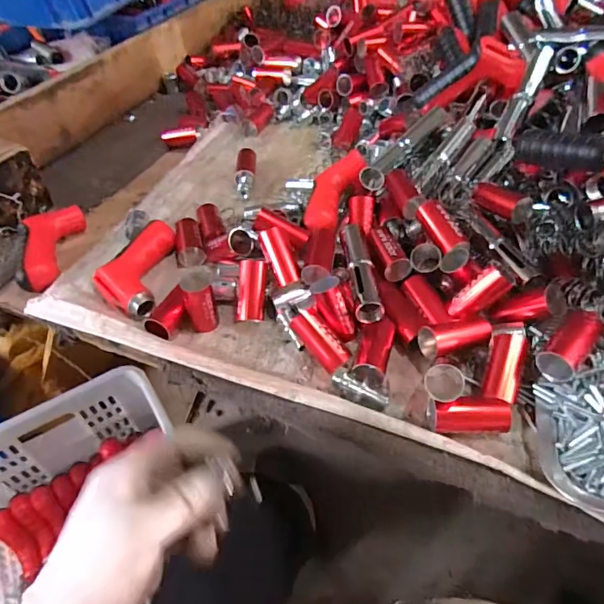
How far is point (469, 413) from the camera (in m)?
0.36
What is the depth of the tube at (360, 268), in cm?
47.2
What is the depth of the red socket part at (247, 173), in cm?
65.5
